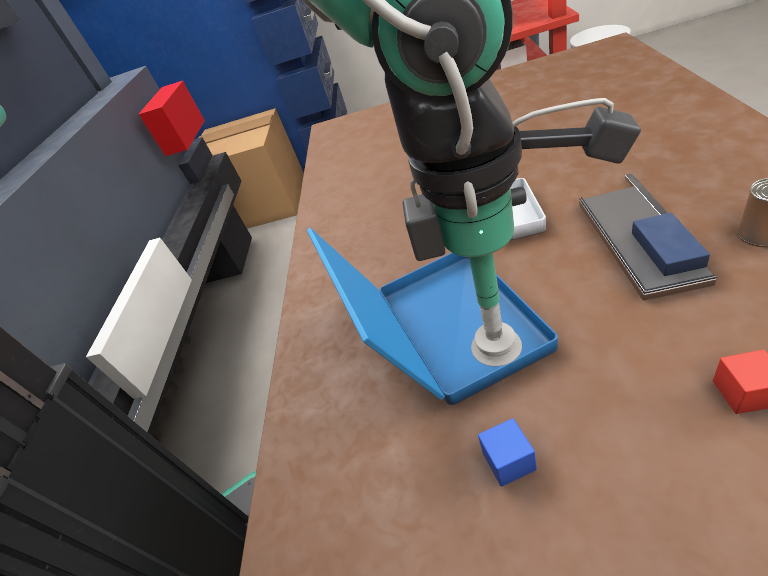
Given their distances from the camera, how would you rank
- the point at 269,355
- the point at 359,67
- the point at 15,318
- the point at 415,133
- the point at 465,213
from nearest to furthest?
1. the point at 415,133
2. the point at 465,213
3. the point at 15,318
4. the point at 269,355
5. the point at 359,67

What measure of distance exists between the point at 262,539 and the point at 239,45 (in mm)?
2629

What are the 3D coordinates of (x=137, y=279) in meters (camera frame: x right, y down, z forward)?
(-0.710, -0.024, 1.331)

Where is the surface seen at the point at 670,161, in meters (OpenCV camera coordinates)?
(0.553, -0.244, 0.891)

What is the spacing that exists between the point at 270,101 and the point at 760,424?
277.6 centimetres

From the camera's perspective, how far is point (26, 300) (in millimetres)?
1168

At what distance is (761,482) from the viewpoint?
0.48 metres

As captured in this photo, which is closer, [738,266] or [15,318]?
[738,266]

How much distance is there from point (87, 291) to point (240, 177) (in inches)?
51.15

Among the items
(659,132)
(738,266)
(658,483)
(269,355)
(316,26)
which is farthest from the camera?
(316,26)

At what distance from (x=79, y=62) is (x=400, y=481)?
2.02 m

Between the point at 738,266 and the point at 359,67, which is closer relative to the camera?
the point at 738,266

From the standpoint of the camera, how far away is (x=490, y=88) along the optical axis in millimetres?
264

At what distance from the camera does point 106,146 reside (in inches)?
63.15

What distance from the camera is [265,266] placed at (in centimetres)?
240.4

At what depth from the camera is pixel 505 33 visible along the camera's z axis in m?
0.22

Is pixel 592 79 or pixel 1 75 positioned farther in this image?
pixel 1 75

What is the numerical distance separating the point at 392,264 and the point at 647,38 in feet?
10.79

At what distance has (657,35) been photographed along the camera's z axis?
3.12 metres

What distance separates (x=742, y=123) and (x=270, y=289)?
1869mm

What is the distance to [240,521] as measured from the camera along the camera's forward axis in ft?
3.65

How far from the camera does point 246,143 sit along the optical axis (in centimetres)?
248.0

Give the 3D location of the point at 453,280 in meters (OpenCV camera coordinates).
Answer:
(0.122, -0.013, 0.812)
